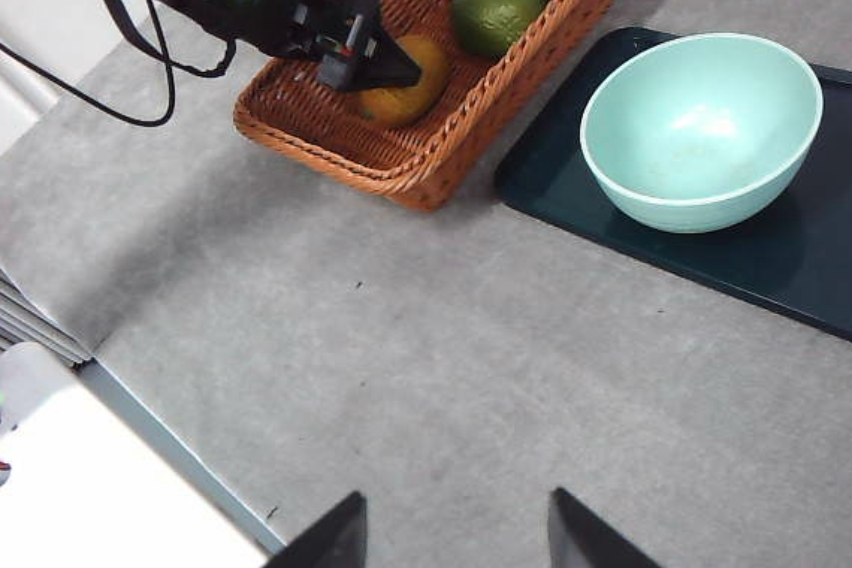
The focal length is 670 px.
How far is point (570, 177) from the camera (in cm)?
43.9
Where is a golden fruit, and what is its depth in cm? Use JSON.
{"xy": [405, 106], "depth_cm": 46.7}
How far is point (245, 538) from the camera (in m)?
0.39
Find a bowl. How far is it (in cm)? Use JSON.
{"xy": [700, 129], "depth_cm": 40.8}
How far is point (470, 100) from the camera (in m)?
0.42
